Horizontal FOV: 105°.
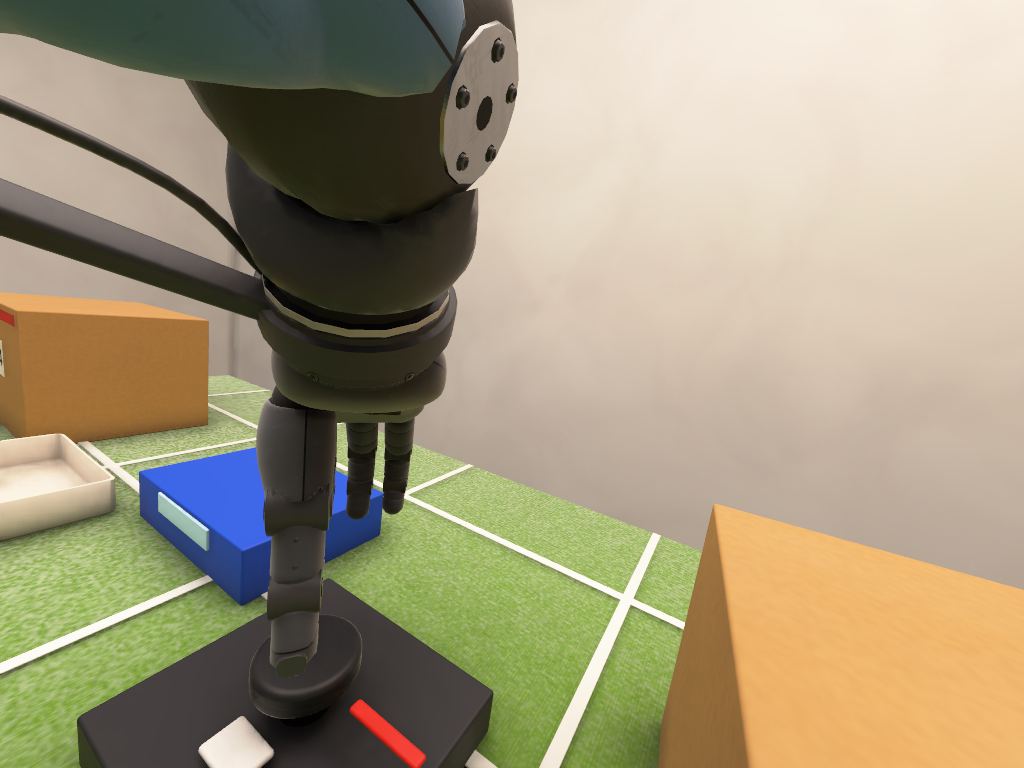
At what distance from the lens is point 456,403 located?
139.5 centimetres

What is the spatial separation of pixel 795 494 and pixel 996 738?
0.977 m

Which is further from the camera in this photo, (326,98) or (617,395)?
(617,395)

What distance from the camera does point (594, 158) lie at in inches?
42.75

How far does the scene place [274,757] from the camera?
0.191m

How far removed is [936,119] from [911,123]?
3.5 cm

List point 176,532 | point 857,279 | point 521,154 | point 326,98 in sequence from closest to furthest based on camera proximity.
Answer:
point 326,98 < point 176,532 < point 857,279 < point 521,154

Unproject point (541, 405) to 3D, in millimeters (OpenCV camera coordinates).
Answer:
(92, 67, 1227)

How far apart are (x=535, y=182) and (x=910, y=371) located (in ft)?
3.309

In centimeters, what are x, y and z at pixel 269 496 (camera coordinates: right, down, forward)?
(-9.6, 4.5, 15.7)

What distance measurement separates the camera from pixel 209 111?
8.1cm

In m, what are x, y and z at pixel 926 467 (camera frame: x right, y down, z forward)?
(0.839, 0.169, 0.800)

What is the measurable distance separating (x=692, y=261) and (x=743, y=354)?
0.851 feet

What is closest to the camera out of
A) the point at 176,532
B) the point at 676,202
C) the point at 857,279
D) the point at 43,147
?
the point at 176,532

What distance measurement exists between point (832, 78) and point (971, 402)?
0.710m

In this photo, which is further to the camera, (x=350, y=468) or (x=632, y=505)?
(x=632, y=505)

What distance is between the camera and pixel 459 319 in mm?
1360

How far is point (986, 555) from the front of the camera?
767mm

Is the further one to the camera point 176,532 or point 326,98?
point 176,532

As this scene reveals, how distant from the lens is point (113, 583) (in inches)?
12.53

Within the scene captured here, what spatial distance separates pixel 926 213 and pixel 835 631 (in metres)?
1.029

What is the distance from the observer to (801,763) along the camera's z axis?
9.3 cm

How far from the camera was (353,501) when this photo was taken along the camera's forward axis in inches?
10.71
